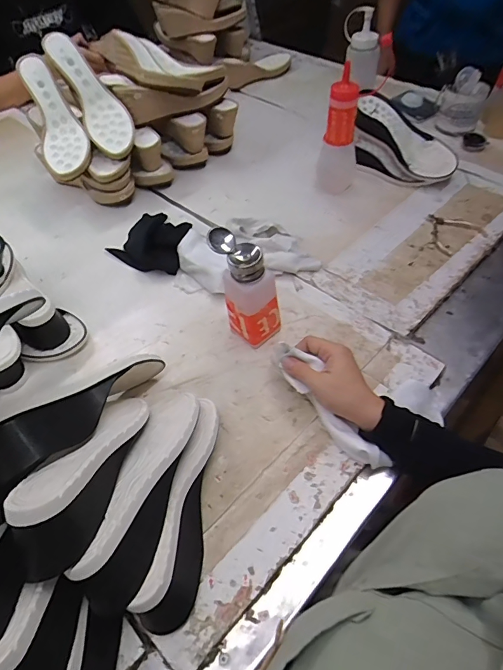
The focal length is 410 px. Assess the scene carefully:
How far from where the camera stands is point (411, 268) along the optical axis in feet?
2.076

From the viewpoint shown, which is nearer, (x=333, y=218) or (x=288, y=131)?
(x=333, y=218)

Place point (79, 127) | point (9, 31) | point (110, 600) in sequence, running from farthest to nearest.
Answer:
point (9, 31)
point (79, 127)
point (110, 600)

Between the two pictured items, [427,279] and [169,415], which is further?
[427,279]

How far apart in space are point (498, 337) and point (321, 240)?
30.3 cm

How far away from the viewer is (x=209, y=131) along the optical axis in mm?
833

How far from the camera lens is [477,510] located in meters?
0.258

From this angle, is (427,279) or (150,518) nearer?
(150,518)

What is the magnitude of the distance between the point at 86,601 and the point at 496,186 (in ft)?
2.870

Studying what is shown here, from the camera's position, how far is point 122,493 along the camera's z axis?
35.7cm

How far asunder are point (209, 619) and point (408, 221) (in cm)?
65.0

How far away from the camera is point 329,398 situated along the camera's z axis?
447 millimetres

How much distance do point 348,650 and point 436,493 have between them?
13.8cm

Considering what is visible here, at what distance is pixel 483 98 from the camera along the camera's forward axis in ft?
2.777

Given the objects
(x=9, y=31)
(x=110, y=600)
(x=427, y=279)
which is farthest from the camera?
(x=9, y=31)

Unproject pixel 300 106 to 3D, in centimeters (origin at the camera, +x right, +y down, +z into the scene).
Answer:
(12.5, -58.6, 104.3)

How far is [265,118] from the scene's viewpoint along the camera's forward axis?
1.059 meters

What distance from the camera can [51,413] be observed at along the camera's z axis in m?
0.362

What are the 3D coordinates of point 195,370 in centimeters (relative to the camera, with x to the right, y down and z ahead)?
(-7.4, 4.6, 53.5)

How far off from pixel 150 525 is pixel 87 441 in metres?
0.094

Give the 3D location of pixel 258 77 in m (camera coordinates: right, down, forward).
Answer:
(0.018, -0.680, 1.069)

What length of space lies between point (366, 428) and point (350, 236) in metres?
0.372

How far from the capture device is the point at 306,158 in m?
0.774
